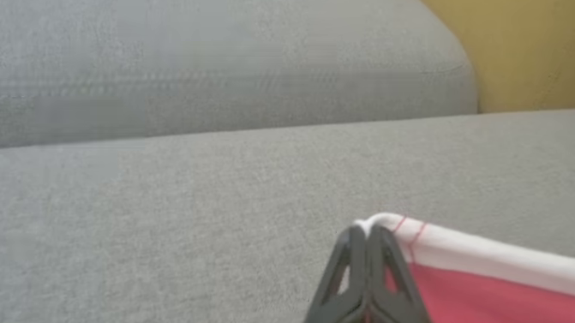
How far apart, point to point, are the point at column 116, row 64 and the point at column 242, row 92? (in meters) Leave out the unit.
0.099

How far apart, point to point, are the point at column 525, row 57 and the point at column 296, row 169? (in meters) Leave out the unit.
0.390

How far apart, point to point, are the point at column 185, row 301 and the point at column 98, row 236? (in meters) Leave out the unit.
0.053

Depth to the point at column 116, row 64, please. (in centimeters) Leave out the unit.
36.9

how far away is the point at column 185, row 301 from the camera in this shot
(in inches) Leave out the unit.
6.6

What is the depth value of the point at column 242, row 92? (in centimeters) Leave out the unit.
39.0

